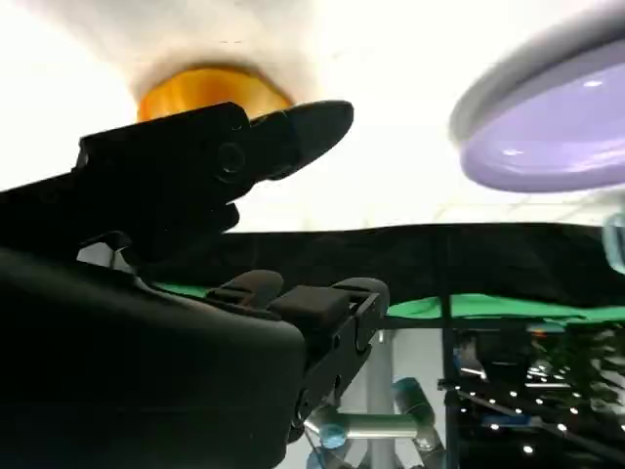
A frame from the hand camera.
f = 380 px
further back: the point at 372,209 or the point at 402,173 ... The point at 372,209.
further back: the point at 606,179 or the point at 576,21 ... The point at 606,179.
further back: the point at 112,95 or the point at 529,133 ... The point at 529,133.
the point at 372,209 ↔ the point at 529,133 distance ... 22.2 centimetres.
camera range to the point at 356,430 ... 114.4 centimetres.
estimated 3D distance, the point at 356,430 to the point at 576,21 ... 117.7 centimetres.
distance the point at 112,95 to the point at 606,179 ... 38.5 centimetres.
